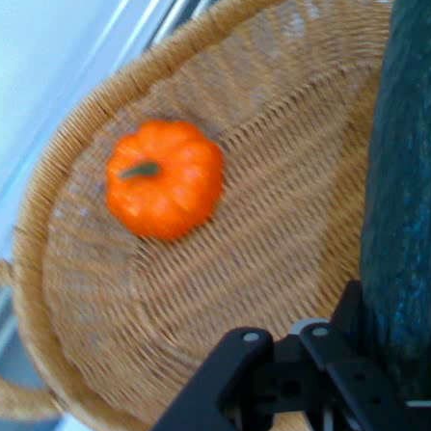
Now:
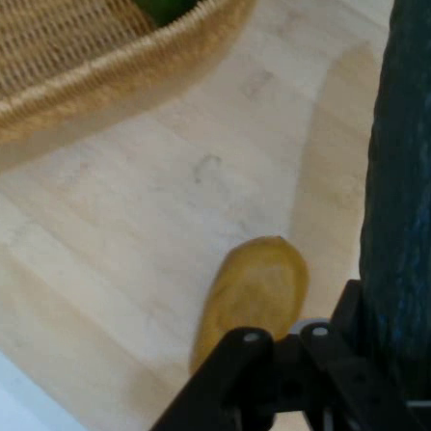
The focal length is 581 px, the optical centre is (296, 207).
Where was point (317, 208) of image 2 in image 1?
out of view
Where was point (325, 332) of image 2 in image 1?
on the gripper
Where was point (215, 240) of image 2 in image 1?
out of view
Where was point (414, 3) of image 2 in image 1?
moved
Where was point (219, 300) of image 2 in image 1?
out of view
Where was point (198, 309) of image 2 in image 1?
out of view
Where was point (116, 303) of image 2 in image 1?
out of view
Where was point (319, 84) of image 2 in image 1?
out of view
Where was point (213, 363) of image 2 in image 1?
on the gripper
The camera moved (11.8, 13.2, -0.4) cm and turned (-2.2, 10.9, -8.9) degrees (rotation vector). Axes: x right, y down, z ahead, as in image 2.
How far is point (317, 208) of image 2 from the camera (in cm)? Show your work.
Same point in image 1: out of view, so can't triangulate
Estimated depth ≈ 35.9 cm
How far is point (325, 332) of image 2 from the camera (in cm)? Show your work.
Same point in image 1: it moves with the camera, so can't triangulate
Estimated depth ≈ 13.8 cm
